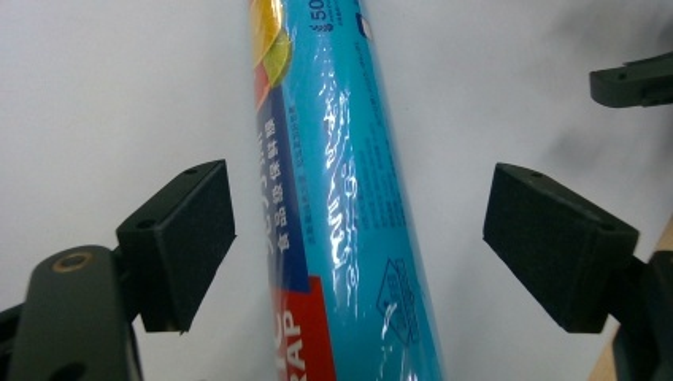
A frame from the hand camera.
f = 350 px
**Who is nearer to the camera, the point at <67, 256> or the roll located at <342, 197>? Use a full sentence.**
Between the point at <67, 256> and the roll located at <342, 197>, the one that comes first in depth is the point at <67, 256>.

**Would you say the point at <176, 229> lies more than 50 mm from where the camera is?**
yes

**What depth would a depth sensor at the camera report for the point at <203, 243>? Use a full sentence.**
From where the picture was taken, the point at <203, 243> is about 87 mm away.

**How far does the camera sit from the point at <148, 245>? Use a full sentence.**
The point at <148, 245> lies at roughly 69 mm from the camera.

